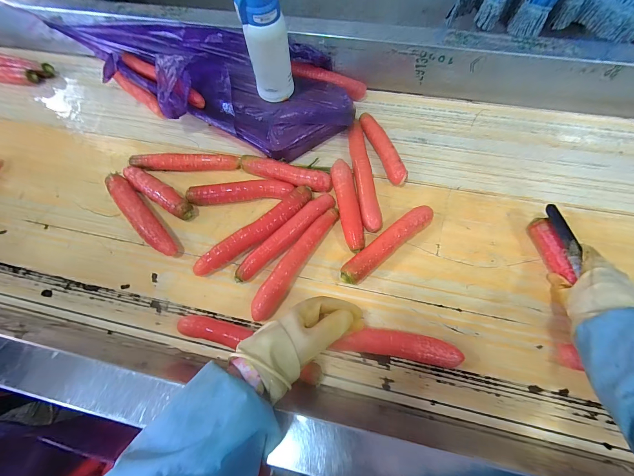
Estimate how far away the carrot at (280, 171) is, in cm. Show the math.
Edges: (240, 162), (331, 184)
Physical size ≈ 19.7 cm
Apparent size = √((331 - 240)² + (184 - 162)²) = 94 px
Focal length ≈ 270 px
Depth = focal length × physical size / apparent size = 270 × 19.7 / 94 = 56.6 cm
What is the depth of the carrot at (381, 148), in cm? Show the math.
Edges: (364, 113), (403, 183)
Physical size ≈ 17.3 cm
Apparent size = √((403 - 364)² + (183 - 113)²) = 80 px
Depth = focal length × physical size / apparent size = 270 × 17.3 / 80 = 58.4 cm
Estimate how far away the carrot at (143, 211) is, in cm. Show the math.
Edges: (107, 175), (172, 256)
Physical size ≈ 20.8 cm
Apparent size = √((172 - 107)² + (256 - 175)²) = 104 px
Depth = focal length × physical size / apparent size = 270 × 20.8 / 104 = 54.0 cm
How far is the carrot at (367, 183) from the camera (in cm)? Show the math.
Edges: (354, 123), (375, 233)
Physical size ≈ 23.1 cm
Apparent size = √((375 - 354)² + (233 - 123)²) = 112 px
Depth = focal length × physical size / apparent size = 270 × 23.1 / 112 = 55.7 cm
